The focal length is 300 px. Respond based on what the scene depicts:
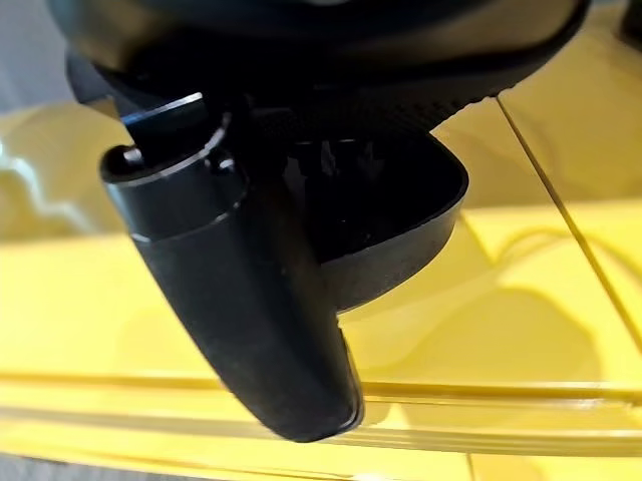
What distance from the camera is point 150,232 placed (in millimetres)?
55

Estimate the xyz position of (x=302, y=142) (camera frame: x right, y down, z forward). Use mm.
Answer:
(-4, -25, 72)

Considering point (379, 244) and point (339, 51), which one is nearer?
point (339, 51)

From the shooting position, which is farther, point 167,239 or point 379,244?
point 379,244

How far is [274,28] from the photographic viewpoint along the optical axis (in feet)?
0.15

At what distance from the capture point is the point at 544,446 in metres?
0.12

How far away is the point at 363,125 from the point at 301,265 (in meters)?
0.03

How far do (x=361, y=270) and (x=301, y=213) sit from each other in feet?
0.07

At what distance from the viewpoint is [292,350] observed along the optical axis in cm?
6.9

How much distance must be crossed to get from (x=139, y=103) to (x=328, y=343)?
6.4 centimetres

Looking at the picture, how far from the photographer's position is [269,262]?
6.1 cm

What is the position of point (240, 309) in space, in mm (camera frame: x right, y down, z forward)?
(-16, 12, 62)

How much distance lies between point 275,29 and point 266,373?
67 millimetres

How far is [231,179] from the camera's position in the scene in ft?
0.18

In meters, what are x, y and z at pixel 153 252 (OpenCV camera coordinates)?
(-0.031, 0.001, 0.056)

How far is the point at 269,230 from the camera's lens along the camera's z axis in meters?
0.06

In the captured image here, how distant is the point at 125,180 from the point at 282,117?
0.03 m

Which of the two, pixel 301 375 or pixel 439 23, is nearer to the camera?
pixel 439 23

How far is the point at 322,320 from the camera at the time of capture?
74 mm

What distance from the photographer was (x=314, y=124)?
66 mm
